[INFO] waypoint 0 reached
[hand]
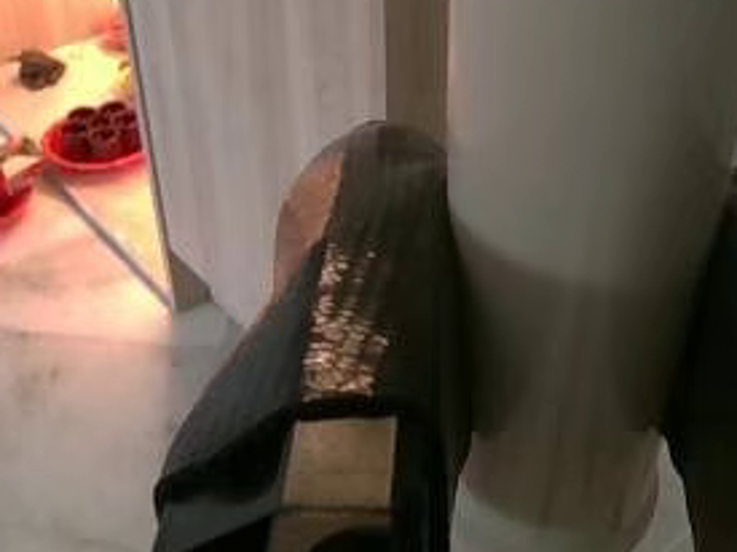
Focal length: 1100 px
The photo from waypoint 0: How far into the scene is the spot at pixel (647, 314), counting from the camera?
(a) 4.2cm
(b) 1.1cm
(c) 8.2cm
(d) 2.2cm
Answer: c
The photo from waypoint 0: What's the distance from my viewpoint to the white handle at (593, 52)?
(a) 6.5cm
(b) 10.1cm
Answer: a
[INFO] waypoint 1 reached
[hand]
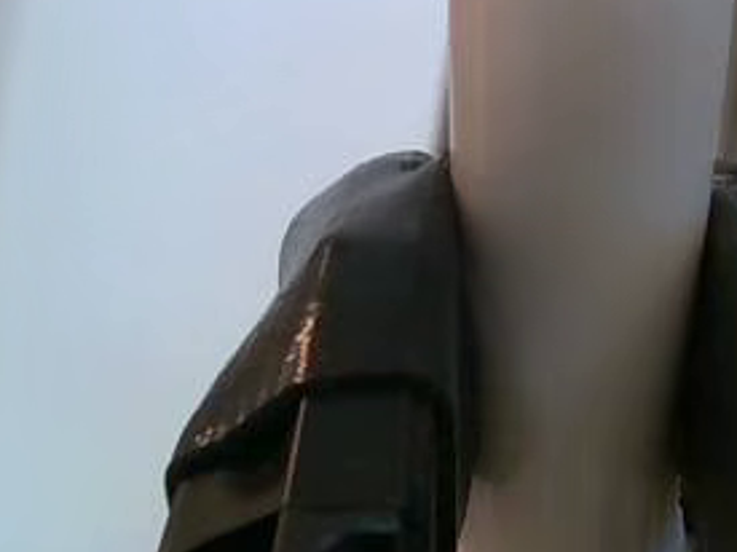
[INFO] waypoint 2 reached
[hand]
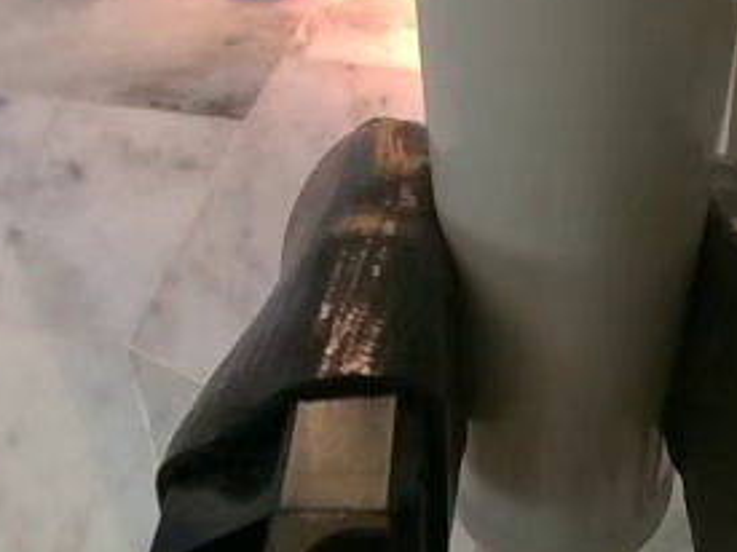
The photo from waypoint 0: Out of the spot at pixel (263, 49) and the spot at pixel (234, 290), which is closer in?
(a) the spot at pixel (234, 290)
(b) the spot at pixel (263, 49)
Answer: b
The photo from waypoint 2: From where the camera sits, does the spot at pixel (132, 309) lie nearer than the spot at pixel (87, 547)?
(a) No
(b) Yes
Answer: a
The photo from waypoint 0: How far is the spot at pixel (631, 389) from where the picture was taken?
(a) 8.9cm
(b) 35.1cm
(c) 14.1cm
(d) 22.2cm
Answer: a
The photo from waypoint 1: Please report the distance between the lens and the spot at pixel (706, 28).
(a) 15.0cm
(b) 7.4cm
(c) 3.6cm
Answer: b
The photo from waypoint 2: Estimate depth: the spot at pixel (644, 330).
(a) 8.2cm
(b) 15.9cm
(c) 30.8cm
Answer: a
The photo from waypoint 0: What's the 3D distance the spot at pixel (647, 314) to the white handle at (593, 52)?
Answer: 2.5cm
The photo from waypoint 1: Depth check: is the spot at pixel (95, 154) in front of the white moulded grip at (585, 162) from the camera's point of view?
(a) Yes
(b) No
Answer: b
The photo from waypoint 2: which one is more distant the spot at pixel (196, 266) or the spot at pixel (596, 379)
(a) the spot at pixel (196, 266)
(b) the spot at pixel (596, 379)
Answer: a
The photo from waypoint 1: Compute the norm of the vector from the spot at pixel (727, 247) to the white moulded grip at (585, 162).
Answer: 1.3cm
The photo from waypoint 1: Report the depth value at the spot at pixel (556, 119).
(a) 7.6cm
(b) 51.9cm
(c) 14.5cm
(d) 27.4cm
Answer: a
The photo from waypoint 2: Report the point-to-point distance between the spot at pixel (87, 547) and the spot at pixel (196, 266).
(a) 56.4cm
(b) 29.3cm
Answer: b
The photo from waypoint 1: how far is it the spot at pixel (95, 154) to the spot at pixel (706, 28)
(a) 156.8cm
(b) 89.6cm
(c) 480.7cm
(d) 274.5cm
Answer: b
